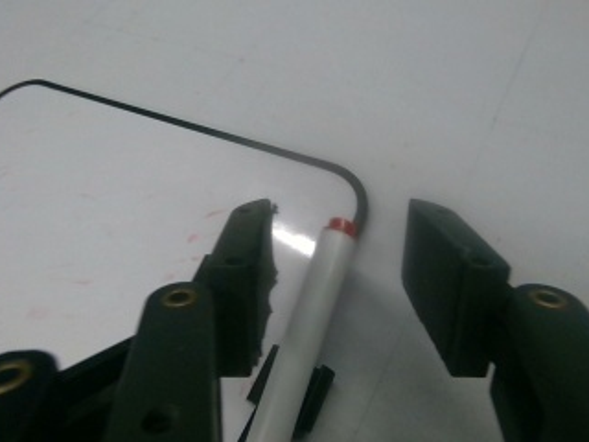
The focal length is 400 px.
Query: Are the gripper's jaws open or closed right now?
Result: Open
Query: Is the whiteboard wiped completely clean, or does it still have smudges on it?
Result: Still has reddish smudges
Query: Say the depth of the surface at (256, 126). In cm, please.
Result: 17.2 centimeters
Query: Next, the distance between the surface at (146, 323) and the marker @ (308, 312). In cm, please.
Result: 6.1 centimeters
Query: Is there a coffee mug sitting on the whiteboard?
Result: No, there isn't
